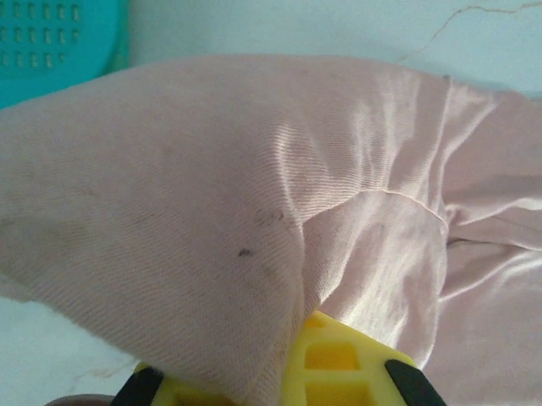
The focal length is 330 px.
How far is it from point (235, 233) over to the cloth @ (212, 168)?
1.6 cm
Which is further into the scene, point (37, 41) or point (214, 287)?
Point (37, 41)
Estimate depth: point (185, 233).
6.5 cm
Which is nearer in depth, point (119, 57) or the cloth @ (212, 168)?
The cloth @ (212, 168)
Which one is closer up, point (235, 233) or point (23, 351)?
Point (235, 233)
